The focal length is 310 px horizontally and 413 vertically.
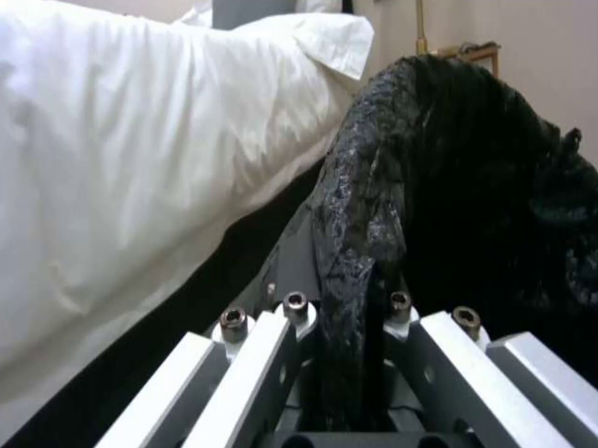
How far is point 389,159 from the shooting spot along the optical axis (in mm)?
120

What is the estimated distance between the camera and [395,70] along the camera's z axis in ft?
0.463

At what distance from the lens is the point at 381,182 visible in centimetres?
11.4

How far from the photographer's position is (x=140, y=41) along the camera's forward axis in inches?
15.13

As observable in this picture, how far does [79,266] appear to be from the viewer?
28.4 centimetres

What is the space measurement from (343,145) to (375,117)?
17 mm

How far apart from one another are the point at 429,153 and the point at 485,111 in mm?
48

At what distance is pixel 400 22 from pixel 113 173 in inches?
48.21

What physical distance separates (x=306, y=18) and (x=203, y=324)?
667mm

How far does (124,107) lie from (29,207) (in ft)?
0.408

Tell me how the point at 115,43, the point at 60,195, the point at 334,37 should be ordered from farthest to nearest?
1. the point at 334,37
2. the point at 115,43
3. the point at 60,195

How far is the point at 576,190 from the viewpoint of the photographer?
0.621 ft

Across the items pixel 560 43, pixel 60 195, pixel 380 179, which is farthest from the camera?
pixel 560 43

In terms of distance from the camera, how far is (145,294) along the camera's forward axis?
35.6 centimetres

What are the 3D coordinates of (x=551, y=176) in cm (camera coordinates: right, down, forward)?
(16.0, -2.2, 19.3)

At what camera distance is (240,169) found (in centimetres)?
48.0

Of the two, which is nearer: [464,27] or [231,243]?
[231,243]

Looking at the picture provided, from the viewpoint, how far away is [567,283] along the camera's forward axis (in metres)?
0.200

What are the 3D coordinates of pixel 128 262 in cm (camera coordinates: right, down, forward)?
(-17.9, 3.1, 32.5)

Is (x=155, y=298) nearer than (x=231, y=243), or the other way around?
(x=155, y=298)

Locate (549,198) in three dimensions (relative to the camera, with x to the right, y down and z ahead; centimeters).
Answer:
(16.2, -1.2, 19.8)

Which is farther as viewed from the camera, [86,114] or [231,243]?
[231,243]

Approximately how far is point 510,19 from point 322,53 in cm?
76.1
